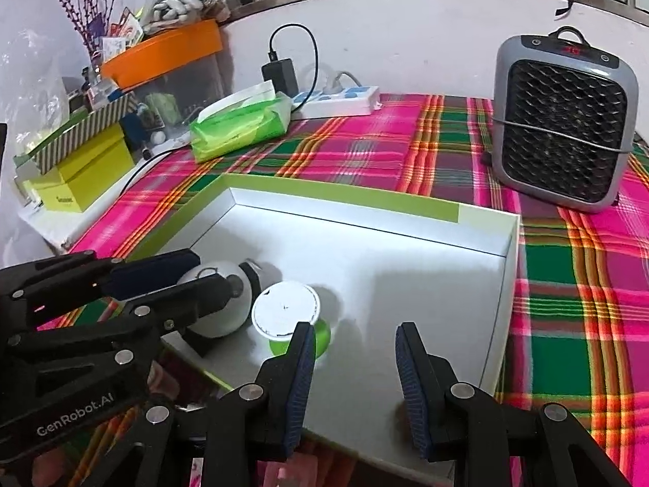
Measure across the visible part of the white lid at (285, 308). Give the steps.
Real span ≈ 3.4 cm
Opposite edges: (256, 330), (313, 289)
Span in pixels = √((313 − 256)² + (330 − 289)²) = 70 px
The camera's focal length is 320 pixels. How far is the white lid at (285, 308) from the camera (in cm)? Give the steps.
Distance = focal length × real span ÷ span in pixels = 320 × 3.4 ÷ 70 = 15.5 cm
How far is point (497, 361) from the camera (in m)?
0.113
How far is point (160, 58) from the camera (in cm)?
40.7
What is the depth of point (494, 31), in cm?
37.3
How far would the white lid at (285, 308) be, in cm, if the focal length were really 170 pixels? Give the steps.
Distance = focal length × real span ÷ span in pixels = 170 × 3.4 ÷ 70 = 8.3 cm
